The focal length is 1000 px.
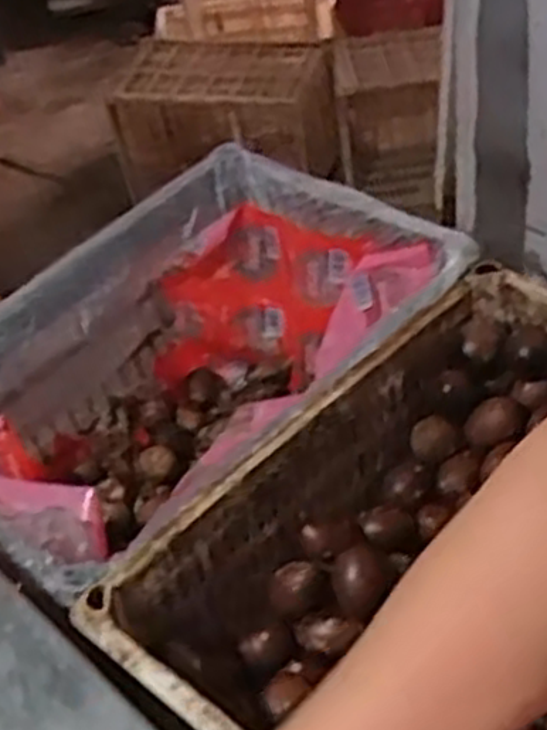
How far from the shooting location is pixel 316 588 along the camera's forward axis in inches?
27.47

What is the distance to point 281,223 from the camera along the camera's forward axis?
37.48 inches

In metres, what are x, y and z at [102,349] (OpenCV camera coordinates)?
(-0.156, -0.012, 0.941)

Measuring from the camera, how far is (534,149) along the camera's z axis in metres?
1.526

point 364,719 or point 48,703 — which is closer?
point 364,719

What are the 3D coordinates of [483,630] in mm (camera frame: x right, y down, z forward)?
(79, 99, 360)

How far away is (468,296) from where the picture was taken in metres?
0.796

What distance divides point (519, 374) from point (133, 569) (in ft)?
1.143

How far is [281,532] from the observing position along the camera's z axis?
72.8 centimetres

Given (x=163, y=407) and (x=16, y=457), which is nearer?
(x=16, y=457)

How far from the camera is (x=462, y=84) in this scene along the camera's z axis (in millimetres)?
1652

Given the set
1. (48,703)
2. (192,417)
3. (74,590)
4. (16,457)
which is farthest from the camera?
(192,417)

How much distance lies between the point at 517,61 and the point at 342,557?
3.305 feet

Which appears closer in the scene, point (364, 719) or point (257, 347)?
point (364, 719)

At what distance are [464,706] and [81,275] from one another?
62.8 cm

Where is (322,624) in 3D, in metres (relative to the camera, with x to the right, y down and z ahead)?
(0.036, 0.189, 0.708)

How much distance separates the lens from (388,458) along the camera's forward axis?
31.51 inches

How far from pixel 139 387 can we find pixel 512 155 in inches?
32.57

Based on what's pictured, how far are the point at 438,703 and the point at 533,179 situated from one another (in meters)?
1.313

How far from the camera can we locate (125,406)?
0.987 metres

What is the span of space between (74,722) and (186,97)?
1.891 m

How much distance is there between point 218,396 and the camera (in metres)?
1.022

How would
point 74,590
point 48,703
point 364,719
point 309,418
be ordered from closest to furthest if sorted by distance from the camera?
point 364,719, point 48,703, point 74,590, point 309,418
